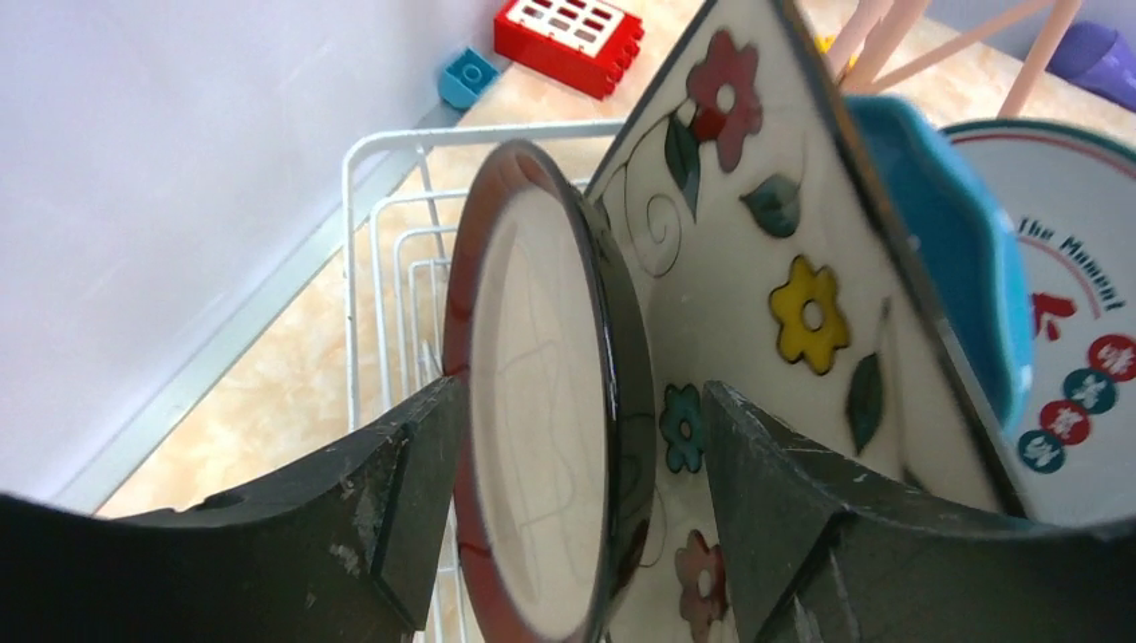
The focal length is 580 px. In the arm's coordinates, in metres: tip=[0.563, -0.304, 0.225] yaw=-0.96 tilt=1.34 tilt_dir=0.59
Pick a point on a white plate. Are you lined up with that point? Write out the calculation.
White plate: pixel (1072, 362)
Going straight down, the gripper lands at: (556, 515)
Gap right in the image ≈ 0.207 m
Gap up in the image ≈ 0.041 m
Image right, in the arm's axes = (cos(yaw), sin(yaw)) = (cos(-0.96), sin(-0.96)) = (0.574, -0.819)
Image up, in the arm's axes = (-sin(yaw), cos(yaw)) = (0.819, 0.574)
Move = gap right * image right + gap up * image up = 0.207 * (0.574, -0.819) + 0.041 * (0.819, 0.574) = (0.152, -0.146) m
New position = tip + move = (0.563, -0.304) + (0.152, -0.146) = (0.715, -0.450) m
Distance to move = sqrt(0.152^2 + (-0.146)^2) = 0.211 m
Lined up (within 0.02 m)? 0.211 >= 0.02, so no
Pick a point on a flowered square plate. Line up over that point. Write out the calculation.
Flowered square plate: pixel (803, 308)
Going straight down, the gripper lands at: (556, 515)
Gap right in the image ≈ 0.066 m
Gap up in the image ≈ 0.030 m
Image right, in the arm's axes = (cos(yaw), sin(yaw)) = (cos(-0.96), sin(-0.96)) = (0.574, -0.819)
Image up, in the arm's axes = (-sin(yaw), cos(yaw)) = (0.819, 0.574)
Move = gap right * image right + gap up * image up = 0.066 * (0.574, -0.819) + 0.030 * (0.819, 0.574) = (0.062, -0.037) m
New position = tip + move = (0.563, -0.304) + (0.062, -0.037) = (0.625, -0.341) m
Distance to move = sqrt(0.062^2 + (-0.037)^2) = 0.072 m
Already lined up (within 0.02 m)? 0.072 >= 0.02, so no
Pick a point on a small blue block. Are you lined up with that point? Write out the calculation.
Small blue block: pixel (469, 74)
Going straight down, the gripper lands at: (556, 515)
Gap right in the image ≈ -0.071 m
Gap up in the image ≈ 0.315 m
Image right, in the arm's axes = (cos(yaw), sin(yaw)) = (cos(-0.96), sin(-0.96)) = (0.574, -0.819)
Image up, in the arm's axes = (-sin(yaw), cos(yaw)) = (0.819, 0.574)
Move = gap right * image right + gap up * image up = -0.071 * (0.574, -0.819) + 0.315 * (0.819, 0.574) = (0.217, 0.239) m
New position = tip + move = (0.563, -0.304) + (0.217, 0.239) = (0.780, -0.065) m
Distance to move = sqrt(0.217^2 + 0.239^2) = 0.323 m
Lined up (within 0.02 m)? 0.323 >= 0.02, so no
